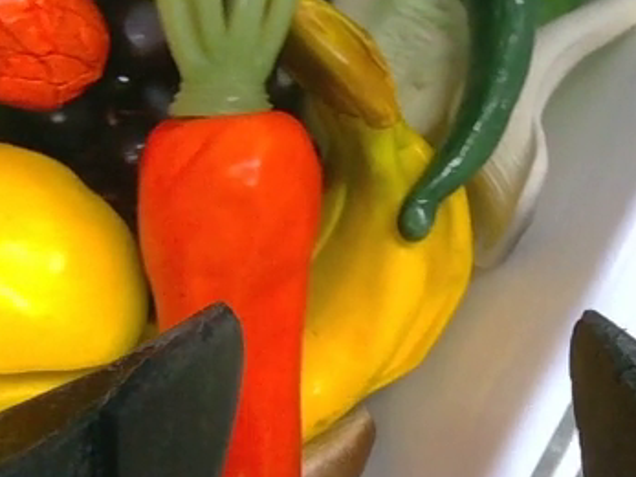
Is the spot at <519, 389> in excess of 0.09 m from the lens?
Yep
